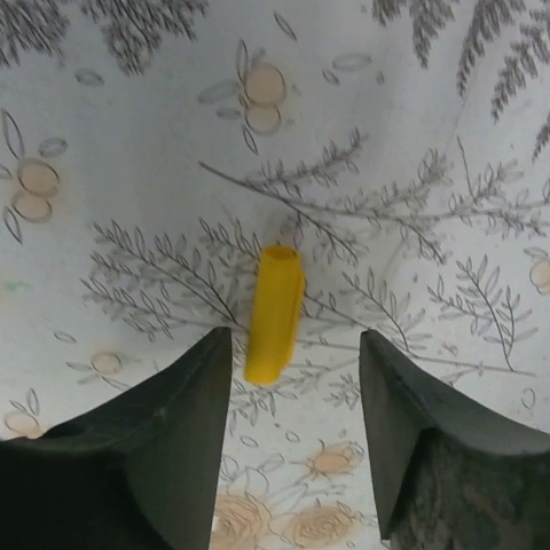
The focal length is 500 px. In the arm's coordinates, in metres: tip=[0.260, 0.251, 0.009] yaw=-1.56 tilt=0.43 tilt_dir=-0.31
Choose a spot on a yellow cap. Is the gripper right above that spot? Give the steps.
Yellow cap: at (277, 298)
Spot straight below the gripper: (294, 336)
Offset right in the image ≈ -0.006 m
Offset up in the image ≈ 0.016 m
Image right, in the arm's axes = (cos(yaw), sin(yaw)) = (cos(-1.56), sin(-1.56)) = (0.011, -1.000)
Image up, in the arm's axes = (-sin(yaw), cos(yaw)) = (1.000, 0.011)
Move = offset right × image right + offset up × image up = -0.006 × (0.011, -1.000) + 0.016 × (1.000, 0.011) = (0.016, 0.006) m
New position = tip + move = (0.260, 0.251) + (0.016, 0.006) = (0.276, 0.257) m
Length of the move = √(0.016² + 0.006²) = 0.017 m
Lined up (within 0.02 m)? 0.017 < 0.02, so yes
